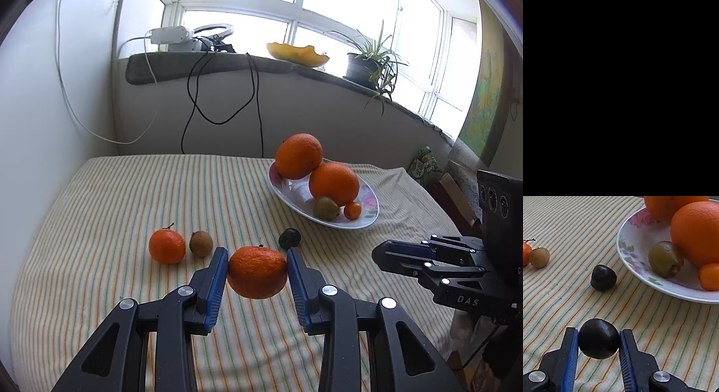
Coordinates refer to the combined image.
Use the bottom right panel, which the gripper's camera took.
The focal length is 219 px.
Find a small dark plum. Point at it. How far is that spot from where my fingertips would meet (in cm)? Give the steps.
Where the fingertips would meet: at (597, 340), depth: about 12.9 cm
Small dark plum: at (598, 343), depth: about 11.1 cm
Ahead = object depth - fingertip depth = 11.1 - 12.9 = -1.8 cm
Right of the fingertips: about 0.0 cm
Down from the fingertips: about -0.3 cm
Distance = sqrt(ahead^2 + right^2 + down^2) = sqrt((-1.8)^2 + 0.0^2 + (-0.3)^2) = 1.8 cm
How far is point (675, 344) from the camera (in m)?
0.159
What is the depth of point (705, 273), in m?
0.166
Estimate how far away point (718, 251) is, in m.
0.163
